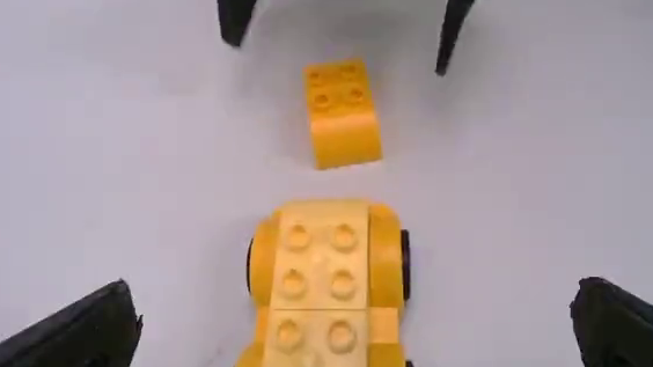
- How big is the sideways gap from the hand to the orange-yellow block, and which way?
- Left by 6 mm
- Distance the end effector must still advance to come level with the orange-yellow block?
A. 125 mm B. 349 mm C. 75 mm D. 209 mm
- A. 125 mm
